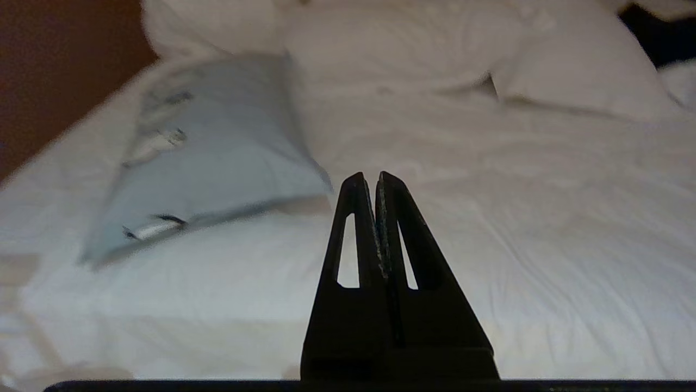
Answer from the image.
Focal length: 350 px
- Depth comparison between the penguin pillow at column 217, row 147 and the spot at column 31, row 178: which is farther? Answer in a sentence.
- Depth comparison of the penguin pillow at column 217, row 147 and the spot at column 31, row 178: the farther is the spot at column 31, row 178.
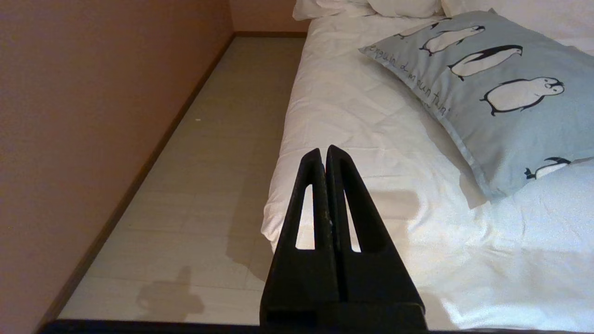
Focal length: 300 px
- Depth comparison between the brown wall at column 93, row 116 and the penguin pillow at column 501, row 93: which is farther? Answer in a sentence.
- Depth comparison of the brown wall at column 93, row 116 and the penguin pillow at column 501, row 93: the farther is the brown wall.
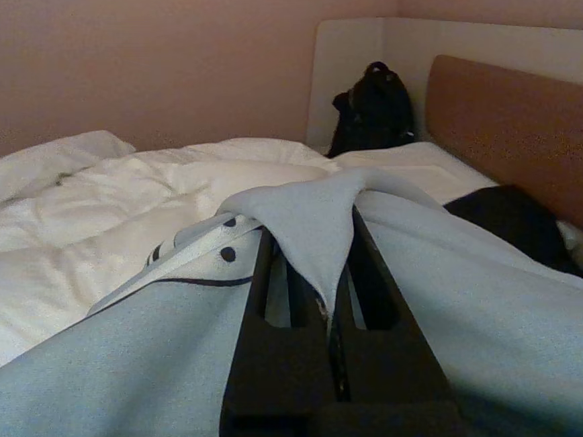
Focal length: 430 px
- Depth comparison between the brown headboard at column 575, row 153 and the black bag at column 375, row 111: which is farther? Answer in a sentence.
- Depth comparison of the brown headboard at column 575, row 153 and the black bag at column 375, row 111: the farther is the black bag.
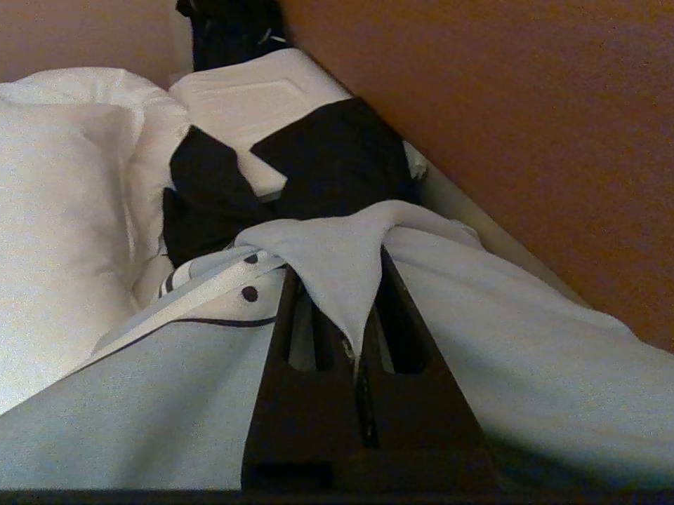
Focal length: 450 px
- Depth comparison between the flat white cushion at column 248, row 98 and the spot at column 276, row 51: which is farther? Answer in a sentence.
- Depth comparison of the flat white cushion at column 248, row 98 and the spot at column 276, row 51: the farther is the spot at column 276, row 51.
